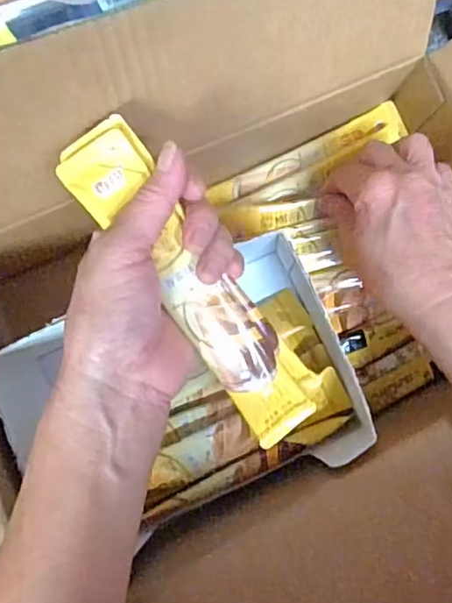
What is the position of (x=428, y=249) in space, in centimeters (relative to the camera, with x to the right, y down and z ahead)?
(11.5, -3.0, 33.3)

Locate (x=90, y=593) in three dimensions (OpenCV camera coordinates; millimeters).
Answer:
(-58, 126, 277)

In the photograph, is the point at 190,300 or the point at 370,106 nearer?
the point at 190,300

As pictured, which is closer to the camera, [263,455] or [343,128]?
[263,455]

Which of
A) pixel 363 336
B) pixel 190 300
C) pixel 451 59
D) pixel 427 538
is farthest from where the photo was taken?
pixel 363 336

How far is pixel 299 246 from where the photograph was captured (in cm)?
42.5

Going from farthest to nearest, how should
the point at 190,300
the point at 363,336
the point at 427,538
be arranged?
the point at 363,336 → the point at 427,538 → the point at 190,300

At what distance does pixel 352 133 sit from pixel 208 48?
7.22 inches

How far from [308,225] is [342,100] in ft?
0.340

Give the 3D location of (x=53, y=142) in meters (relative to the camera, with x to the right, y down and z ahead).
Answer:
(-0.087, -0.082, 0.308)

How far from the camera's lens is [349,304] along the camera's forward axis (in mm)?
427

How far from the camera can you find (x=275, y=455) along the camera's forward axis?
15.23 inches

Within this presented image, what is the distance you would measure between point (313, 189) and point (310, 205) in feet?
0.085

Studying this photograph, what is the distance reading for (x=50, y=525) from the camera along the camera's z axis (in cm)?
27.5

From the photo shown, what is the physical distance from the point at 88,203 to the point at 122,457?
0.391 ft

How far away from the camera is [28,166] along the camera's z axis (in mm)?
314

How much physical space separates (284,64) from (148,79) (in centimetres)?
8.3

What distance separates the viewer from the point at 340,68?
0.358 meters

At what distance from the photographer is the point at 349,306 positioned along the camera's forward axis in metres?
0.427

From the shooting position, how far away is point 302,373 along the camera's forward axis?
33.0cm

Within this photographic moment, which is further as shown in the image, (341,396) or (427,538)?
(341,396)

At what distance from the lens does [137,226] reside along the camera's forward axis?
0.913 feet

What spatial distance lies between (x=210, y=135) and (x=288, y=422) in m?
0.173
